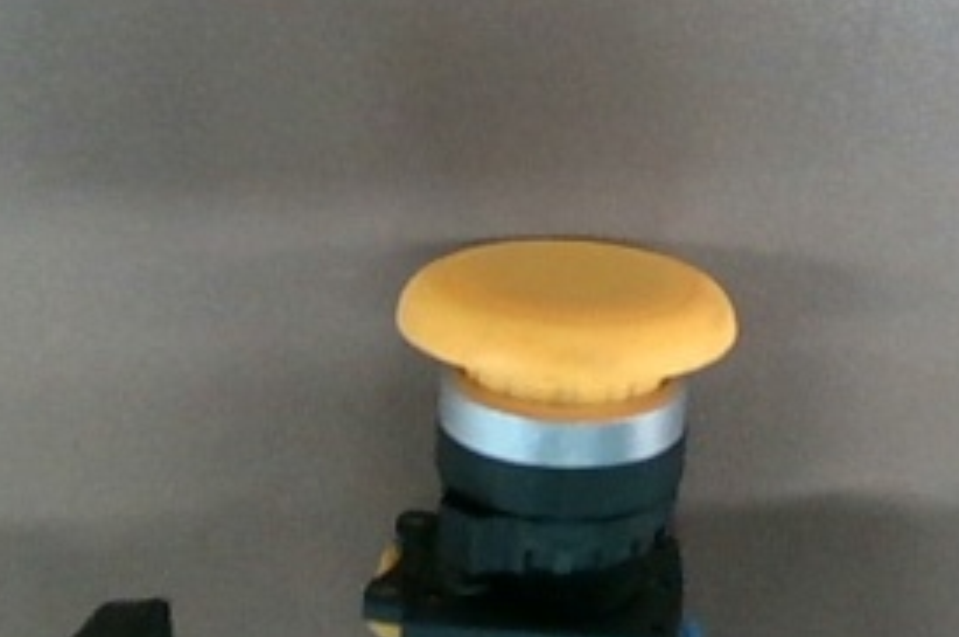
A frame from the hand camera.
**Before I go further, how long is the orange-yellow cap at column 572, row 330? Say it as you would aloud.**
four centimetres

